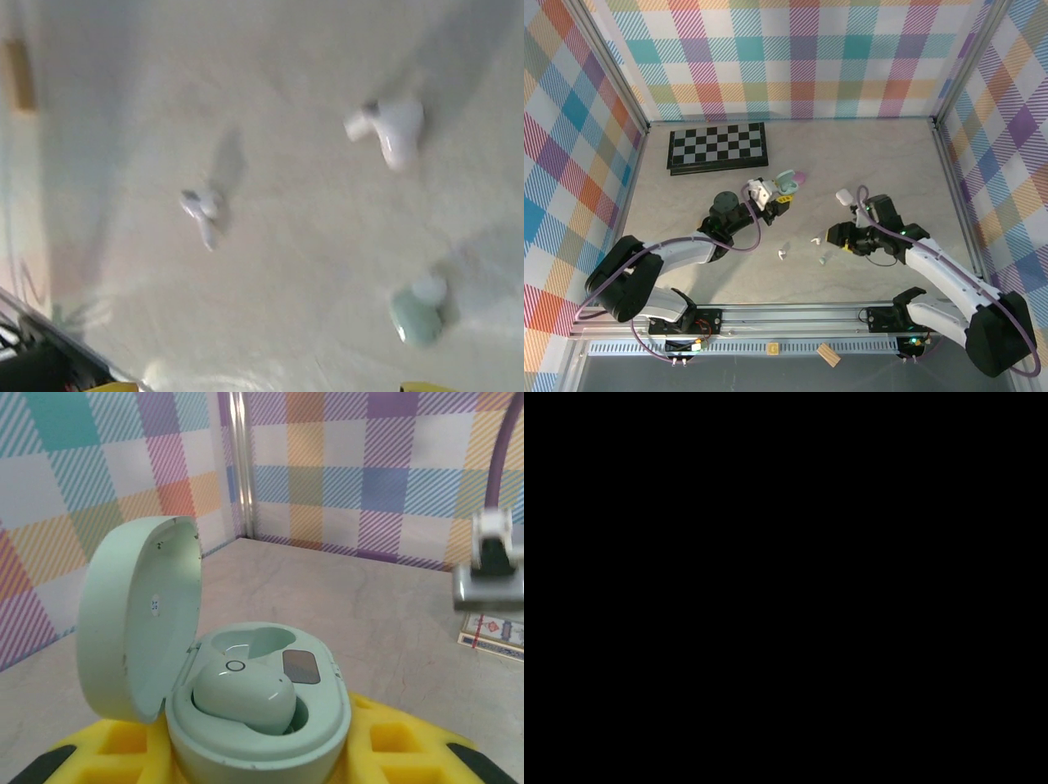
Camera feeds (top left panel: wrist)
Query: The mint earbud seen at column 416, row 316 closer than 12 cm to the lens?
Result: no
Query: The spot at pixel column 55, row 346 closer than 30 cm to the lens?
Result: no
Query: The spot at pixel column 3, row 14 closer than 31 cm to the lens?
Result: no
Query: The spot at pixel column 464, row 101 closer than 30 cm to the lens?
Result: yes
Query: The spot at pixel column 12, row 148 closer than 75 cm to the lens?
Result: yes
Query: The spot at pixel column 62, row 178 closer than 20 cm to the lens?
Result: no
